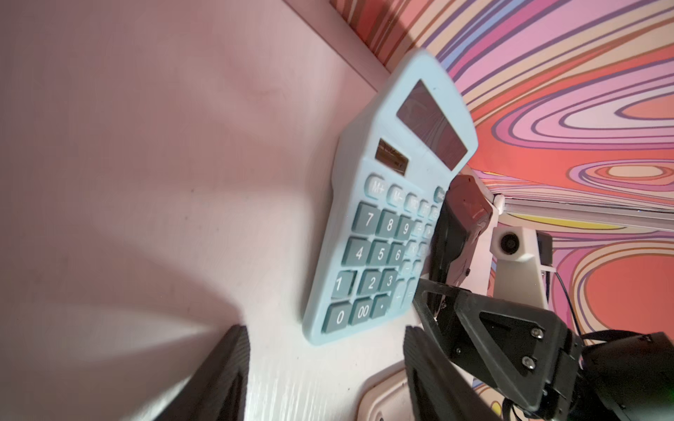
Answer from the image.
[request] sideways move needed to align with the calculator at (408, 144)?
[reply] It comes to 3.6 centimetres right.
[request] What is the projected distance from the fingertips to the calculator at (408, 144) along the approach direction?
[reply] Roughly 6.1 centimetres ahead of the tips.
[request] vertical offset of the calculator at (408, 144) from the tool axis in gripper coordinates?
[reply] The gripper should go 6.0 centimetres up.
